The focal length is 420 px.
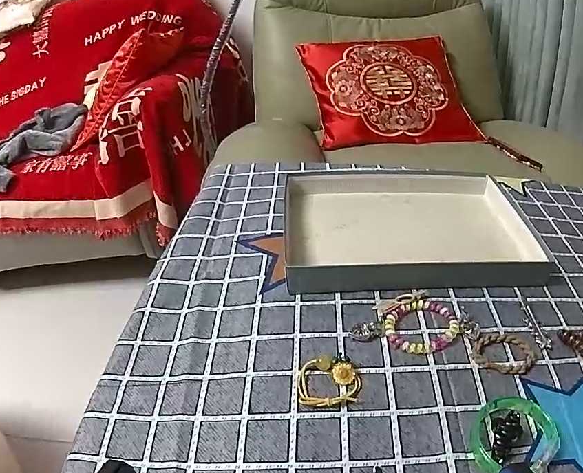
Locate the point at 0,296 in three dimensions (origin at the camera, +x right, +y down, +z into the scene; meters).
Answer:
(-1.112, 0.155, 1.340)

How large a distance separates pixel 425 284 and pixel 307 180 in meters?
0.23

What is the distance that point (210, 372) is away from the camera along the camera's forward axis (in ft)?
1.14

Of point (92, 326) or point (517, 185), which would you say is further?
point (92, 326)

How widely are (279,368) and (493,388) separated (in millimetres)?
184

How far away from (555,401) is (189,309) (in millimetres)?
358

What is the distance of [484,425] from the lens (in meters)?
0.28

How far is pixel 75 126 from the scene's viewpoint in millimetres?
1166

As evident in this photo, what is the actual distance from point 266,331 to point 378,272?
121mm

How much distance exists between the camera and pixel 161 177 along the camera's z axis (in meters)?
1.00

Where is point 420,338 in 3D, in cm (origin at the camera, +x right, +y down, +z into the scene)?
(11.6, 8.9, 36.1)

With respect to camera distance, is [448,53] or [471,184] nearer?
[471,184]

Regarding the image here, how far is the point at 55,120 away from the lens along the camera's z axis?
1.21 meters

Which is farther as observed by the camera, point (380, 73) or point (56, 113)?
point (56, 113)

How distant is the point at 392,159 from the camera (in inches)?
36.17

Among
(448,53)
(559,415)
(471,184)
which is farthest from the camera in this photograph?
(448,53)

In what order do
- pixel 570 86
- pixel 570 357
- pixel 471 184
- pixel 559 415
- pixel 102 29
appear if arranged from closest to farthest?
pixel 559 415
pixel 570 357
pixel 471 184
pixel 570 86
pixel 102 29

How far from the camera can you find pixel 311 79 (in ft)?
3.65

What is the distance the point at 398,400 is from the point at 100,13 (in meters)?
1.71

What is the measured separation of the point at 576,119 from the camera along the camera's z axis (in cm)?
100.5

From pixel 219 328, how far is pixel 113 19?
1.52m

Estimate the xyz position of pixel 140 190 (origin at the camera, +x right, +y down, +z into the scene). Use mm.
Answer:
(-379, -129, 1029)

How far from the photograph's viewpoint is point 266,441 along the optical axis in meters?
0.29
